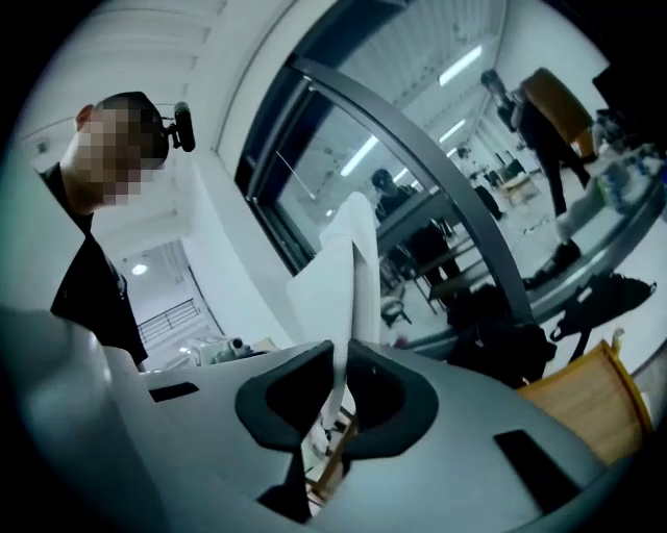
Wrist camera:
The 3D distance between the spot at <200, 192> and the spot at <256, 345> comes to 134 cm.
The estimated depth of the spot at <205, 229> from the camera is 104 cm.
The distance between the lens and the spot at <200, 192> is 90 cm.
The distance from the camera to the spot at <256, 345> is 121 cm.
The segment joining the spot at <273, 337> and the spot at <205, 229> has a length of 101 cm.
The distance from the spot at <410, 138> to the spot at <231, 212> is 106 cm.
